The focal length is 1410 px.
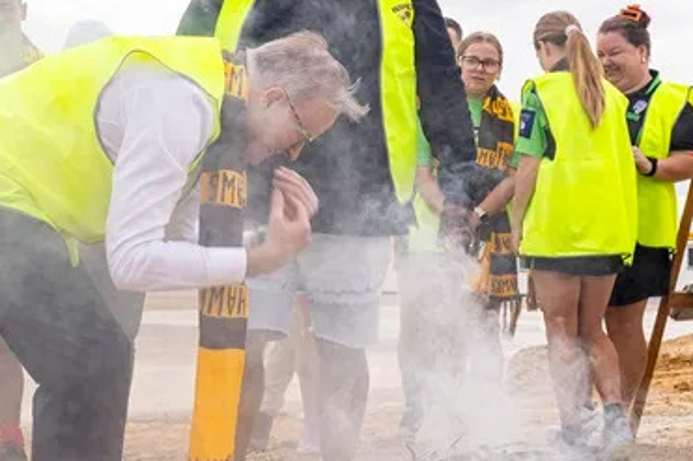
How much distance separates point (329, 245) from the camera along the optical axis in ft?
16.7

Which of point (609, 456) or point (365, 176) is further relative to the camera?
point (609, 456)

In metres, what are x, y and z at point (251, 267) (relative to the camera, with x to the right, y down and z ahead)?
(-0.25, 0.10, 3.71)

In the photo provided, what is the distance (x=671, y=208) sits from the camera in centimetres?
720

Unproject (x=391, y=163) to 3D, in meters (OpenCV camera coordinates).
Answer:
(0.16, -0.24, 5.08)

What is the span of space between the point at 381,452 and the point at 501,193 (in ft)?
4.85

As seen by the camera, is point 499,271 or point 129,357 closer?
point 129,357

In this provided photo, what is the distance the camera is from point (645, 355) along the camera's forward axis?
24.1 ft

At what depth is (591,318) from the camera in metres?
6.79

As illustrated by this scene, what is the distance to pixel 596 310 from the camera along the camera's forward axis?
676cm

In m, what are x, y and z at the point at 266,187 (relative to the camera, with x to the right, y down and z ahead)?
(-0.26, -0.14, 4.50)

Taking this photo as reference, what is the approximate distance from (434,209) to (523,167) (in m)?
0.98

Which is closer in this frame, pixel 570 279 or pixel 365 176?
pixel 365 176

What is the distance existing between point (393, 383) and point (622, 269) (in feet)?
12.4

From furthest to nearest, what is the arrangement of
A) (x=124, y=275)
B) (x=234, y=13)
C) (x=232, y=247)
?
(x=234, y=13) → (x=232, y=247) → (x=124, y=275)

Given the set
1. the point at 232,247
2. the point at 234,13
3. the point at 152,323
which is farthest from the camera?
the point at 152,323

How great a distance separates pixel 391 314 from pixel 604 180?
1164 cm

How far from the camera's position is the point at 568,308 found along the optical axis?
6761 mm

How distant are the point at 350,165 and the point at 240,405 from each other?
0.97 meters

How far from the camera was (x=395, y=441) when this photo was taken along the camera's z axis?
749 cm

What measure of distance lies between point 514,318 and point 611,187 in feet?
6.96

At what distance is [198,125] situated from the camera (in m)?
3.50

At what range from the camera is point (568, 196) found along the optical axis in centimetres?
668
